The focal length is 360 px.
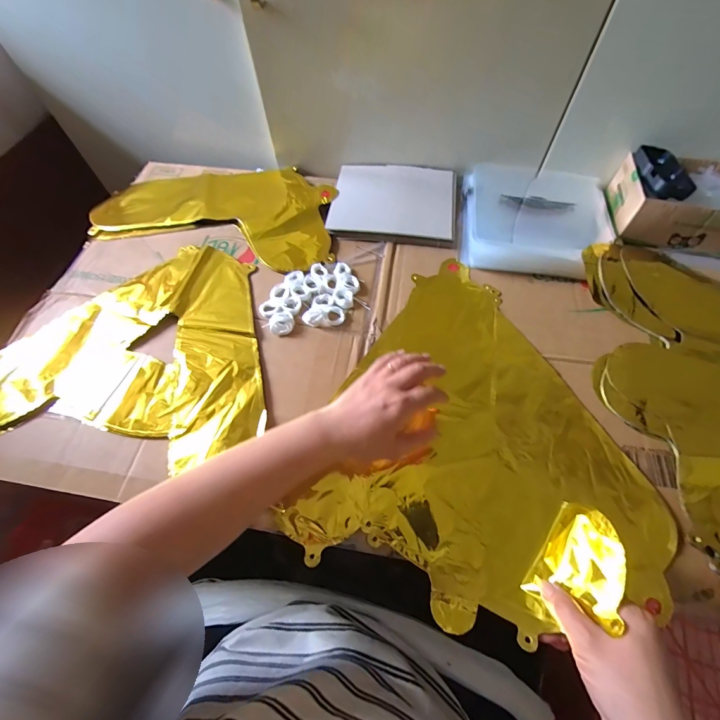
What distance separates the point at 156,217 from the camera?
60.2 cm

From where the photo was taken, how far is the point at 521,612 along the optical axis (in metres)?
0.323

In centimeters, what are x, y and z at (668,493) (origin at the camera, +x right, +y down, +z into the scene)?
(32.4, 14.0, 37.4)

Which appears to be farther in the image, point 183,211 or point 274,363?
point 183,211

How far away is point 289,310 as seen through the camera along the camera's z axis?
48.7 centimetres

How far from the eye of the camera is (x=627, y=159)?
55.3 cm

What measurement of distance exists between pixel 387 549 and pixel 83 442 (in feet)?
1.208

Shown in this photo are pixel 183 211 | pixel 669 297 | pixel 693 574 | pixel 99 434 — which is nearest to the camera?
pixel 693 574

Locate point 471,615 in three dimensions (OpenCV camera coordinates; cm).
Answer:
(10.3, 23.6, 32.9)

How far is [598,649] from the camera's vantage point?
0.865 ft

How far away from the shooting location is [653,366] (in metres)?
0.442

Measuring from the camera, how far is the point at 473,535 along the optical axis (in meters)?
0.358

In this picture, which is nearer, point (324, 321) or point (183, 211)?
point (324, 321)

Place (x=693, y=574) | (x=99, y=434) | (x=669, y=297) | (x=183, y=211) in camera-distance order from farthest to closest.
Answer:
1. (x=183, y=211)
2. (x=669, y=297)
3. (x=99, y=434)
4. (x=693, y=574)

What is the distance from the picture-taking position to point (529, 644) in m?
0.309

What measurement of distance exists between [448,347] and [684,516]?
0.963 ft

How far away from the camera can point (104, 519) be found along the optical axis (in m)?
0.271

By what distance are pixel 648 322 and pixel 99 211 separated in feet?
2.855

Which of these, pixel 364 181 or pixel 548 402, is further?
pixel 364 181

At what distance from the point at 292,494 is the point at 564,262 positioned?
468mm

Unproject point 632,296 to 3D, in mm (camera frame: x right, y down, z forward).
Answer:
(370, -86, 484)

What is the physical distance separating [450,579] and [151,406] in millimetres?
381

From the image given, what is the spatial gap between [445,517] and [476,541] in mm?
35
